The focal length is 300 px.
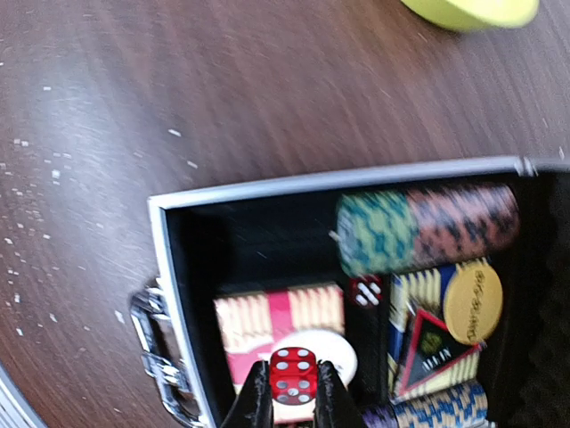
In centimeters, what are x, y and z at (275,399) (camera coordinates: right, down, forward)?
(-0.4, 5.9, 8.3)

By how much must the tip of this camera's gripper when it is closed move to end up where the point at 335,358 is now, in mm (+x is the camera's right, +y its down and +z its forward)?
(23, 25, 57)

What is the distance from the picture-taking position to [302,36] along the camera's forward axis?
0.158m

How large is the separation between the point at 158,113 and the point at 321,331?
0.498ft

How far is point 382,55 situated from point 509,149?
114 mm

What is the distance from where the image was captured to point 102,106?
0.511 ft

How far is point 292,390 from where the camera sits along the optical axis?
82 millimetres

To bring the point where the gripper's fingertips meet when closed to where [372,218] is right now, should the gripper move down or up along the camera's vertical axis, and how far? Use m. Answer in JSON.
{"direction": "up", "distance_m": 0.051}

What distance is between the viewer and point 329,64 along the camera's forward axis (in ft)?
0.529

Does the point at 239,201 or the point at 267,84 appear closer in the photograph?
the point at 239,201

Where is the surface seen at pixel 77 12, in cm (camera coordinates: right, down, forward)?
(-15.1, -14.2, 14.5)

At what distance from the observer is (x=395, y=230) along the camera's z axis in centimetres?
12.9

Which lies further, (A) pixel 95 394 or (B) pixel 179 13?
(A) pixel 95 394

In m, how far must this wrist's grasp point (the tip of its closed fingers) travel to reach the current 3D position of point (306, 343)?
0.059

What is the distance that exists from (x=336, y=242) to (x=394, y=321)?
5.8cm

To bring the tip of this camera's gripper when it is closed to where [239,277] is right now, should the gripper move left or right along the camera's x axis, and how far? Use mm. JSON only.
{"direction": "left", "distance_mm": 28}

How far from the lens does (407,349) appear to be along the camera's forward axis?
0.484ft

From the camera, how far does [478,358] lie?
0.532 feet

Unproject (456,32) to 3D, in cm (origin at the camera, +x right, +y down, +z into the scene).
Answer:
(11.6, -12.4, 16.2)

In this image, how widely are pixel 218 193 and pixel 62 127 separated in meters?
0.128

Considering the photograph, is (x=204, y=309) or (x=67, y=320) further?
(x=67, y=320)

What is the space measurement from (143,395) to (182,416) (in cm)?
3.6

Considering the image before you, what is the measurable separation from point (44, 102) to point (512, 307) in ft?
1.095

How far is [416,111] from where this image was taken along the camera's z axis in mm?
167

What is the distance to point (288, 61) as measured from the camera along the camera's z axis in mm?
160
